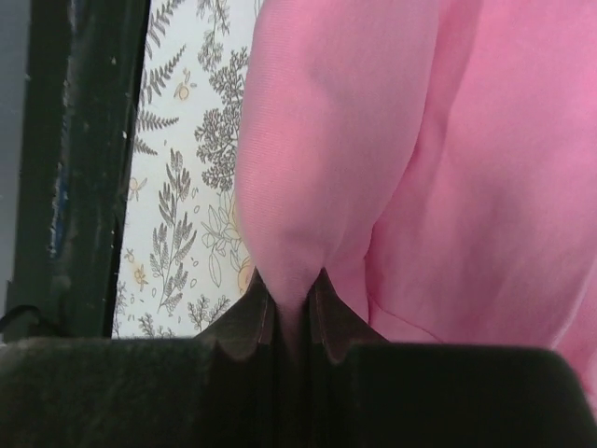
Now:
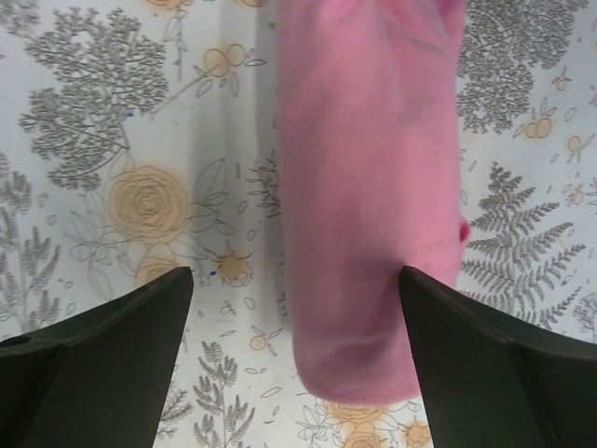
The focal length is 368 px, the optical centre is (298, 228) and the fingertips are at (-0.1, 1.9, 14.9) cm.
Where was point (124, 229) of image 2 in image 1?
[239, 229]
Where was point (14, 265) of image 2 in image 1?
[169, 238]
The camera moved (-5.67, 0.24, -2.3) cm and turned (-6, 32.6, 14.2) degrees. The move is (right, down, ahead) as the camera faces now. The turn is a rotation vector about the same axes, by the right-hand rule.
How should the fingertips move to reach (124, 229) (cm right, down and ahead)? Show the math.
Same point in image 1: (239, 229)
Lens distortion: small
Without the rotation = (239, 229) rotated by (6, -32.6, -14.2) degrees = (-31, 235)
Disparity in x = -31 − 124 = -155 px
Pixels from centre = -31 − 298 = -329 px
Depth = (focal length × move right − pixels from centre × move ahead) ÷ disparity = (368 × (-5.67) − (-329) × (-2.3)) ÷ (-155) = (-2086.56 − 756.7) ÷ (-155) = -2843.26 ÷ (-155) = 18.3 cm
Right of the camera = (x − centre x) × depth ÷ focal length = (124 − 298) × 18.3 ÷ 368 = -8.7 cm
Down from the camera = (y − centre y) × depth ÷ focal length = (229 − 228) × 18.3 ÷ 368 = 0.0 cm
From the fingertips = (right, down, depth) − fingertips = (-8.7, 0.0, 18.3) − (-0.1, 1.9, 14.9) = (-8.6, -1.9, 3.4) cm
Between the fingers? no
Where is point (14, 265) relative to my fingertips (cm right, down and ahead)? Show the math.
Same point in image 1: (169, 238)
Lens distortion: small
Without the rotation = (169, 238) rotated by (6, -32.6, -14.2) degrees = (-161, 277)
Disparity in x = -161 − 14 = -175 px
Pixels from centre = -161 − 298 = -459 px
Depth = (focal length × move right − pixels from centre × move ahead) ÷ disparity = (368 × (-5.67) − (-459) × (-2.3)) ÷ (-175) = (-2086.56 − 1055.7) ÷ (-175) = -3142.26 ÷ (-175) = 18.0 cm
Right of the camera ≈ -14.1 cm
Down from the camera ≈ 1.9 cm
From the fingertips = (right, down, depth) − fingertips = (-14.1, 1.9, 18.0) − (-0.1, 1.9, 14.9) = (-14.0, 0.0, 3.1) cm
Between the fingers? no
